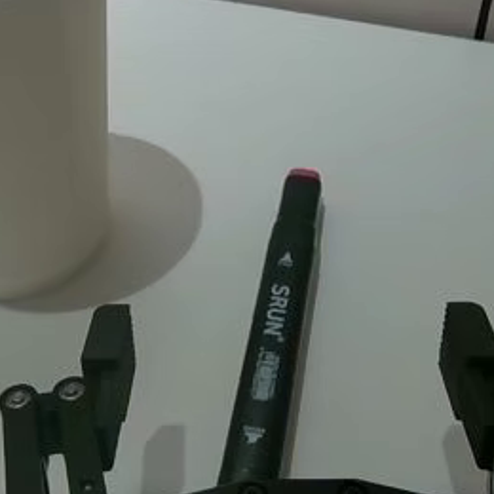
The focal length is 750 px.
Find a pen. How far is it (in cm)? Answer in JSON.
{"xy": [265, 384], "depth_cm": 20.0}
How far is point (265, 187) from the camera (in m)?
0.29
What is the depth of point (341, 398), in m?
0.22
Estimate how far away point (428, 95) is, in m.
0.34
